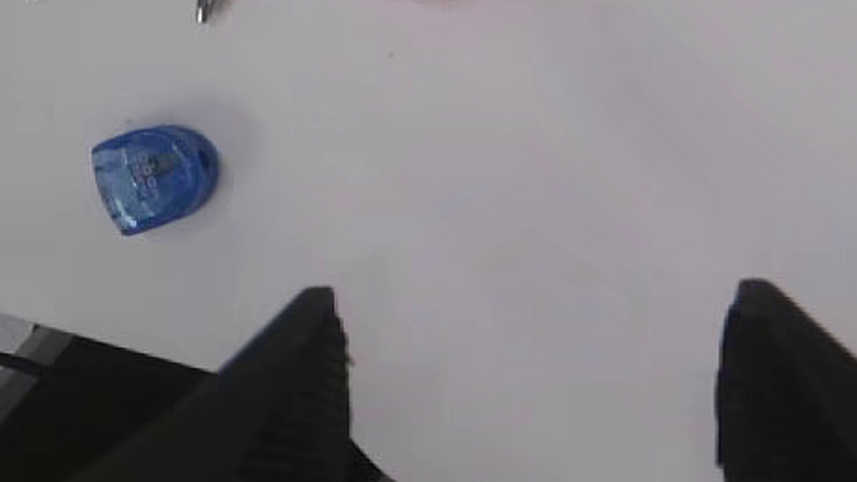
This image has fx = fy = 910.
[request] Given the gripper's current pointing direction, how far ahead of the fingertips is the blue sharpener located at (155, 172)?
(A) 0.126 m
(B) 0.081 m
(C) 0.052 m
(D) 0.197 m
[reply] (D) 0.197 m
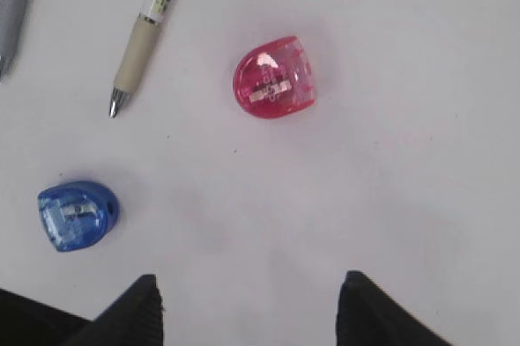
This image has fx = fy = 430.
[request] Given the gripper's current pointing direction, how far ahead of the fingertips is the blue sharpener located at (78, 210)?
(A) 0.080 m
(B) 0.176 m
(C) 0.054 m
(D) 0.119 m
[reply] (D) 0.119 m
